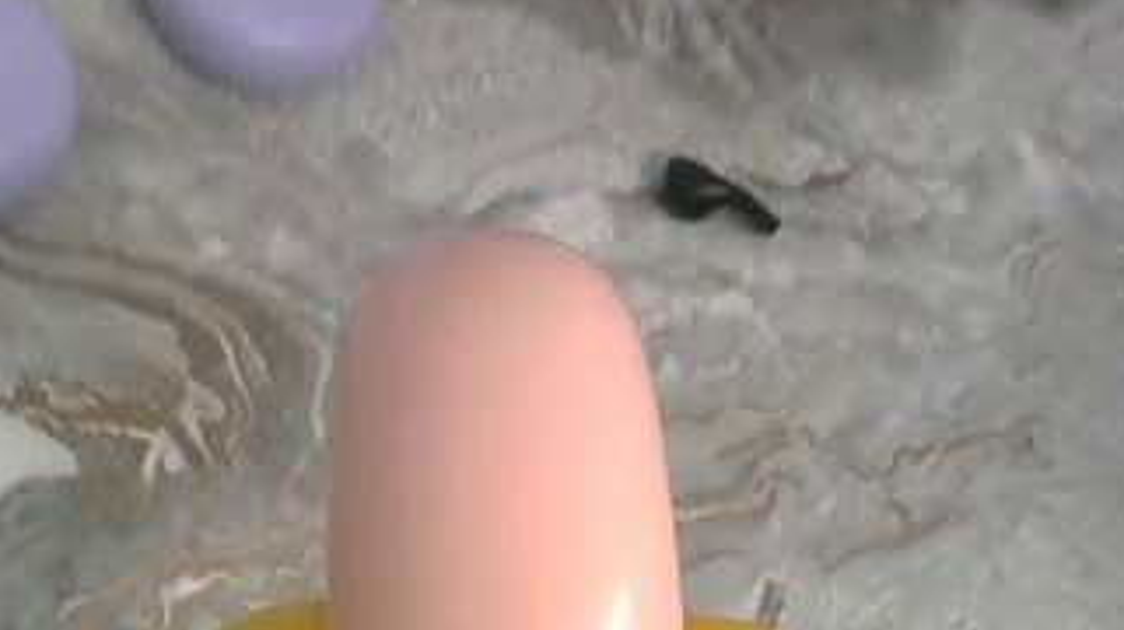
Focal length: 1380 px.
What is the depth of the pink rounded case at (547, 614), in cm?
7.4
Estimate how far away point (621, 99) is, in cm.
33.3
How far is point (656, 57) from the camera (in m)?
0.35
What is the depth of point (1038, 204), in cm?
39.1
